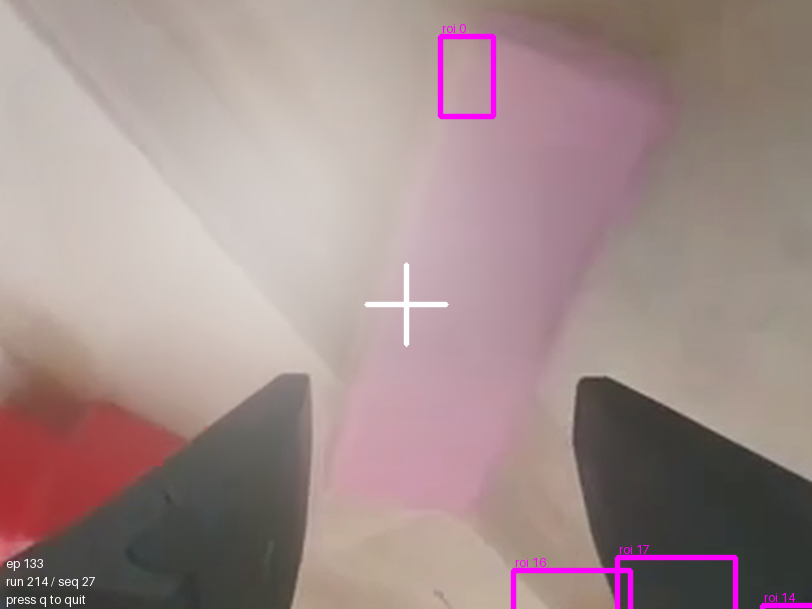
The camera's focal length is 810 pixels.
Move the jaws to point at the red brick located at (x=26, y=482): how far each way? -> left by 65 millimeters, down by 19 millimeters
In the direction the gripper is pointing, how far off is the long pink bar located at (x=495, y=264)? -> 10 millimeters
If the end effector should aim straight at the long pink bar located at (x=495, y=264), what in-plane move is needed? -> right by 7 millimeters, up by 20 millimeters
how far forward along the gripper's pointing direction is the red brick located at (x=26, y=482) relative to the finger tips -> 14 millimeters
